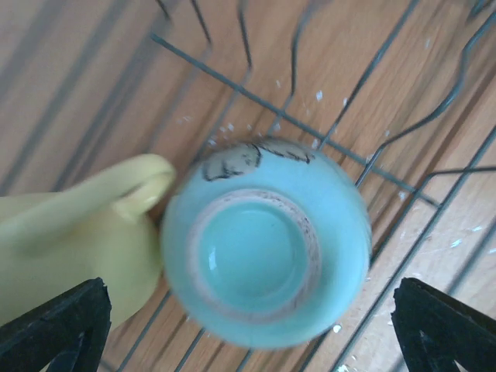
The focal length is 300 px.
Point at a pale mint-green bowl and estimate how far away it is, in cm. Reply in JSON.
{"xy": [263, 248], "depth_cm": 12.0}
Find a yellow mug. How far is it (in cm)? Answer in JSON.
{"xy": [70, 233], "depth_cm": 11.7}
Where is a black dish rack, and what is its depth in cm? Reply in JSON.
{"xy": [387, 174], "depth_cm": 19.3}
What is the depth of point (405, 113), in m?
0.194
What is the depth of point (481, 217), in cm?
18.4
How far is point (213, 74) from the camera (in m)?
0.211
